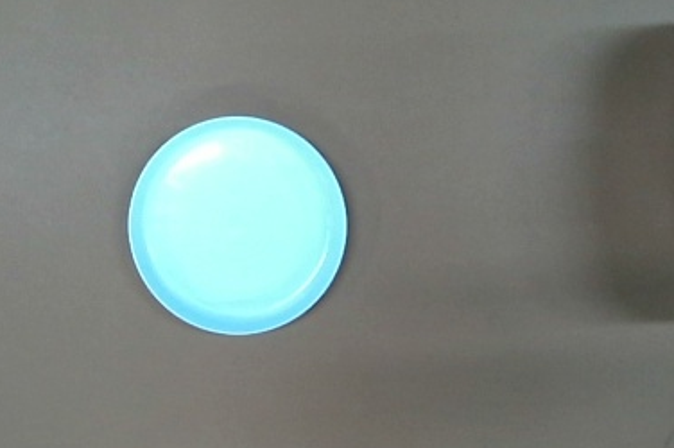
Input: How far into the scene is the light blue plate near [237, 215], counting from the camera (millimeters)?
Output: 606 mm.
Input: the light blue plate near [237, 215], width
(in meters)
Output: 0.186 m.
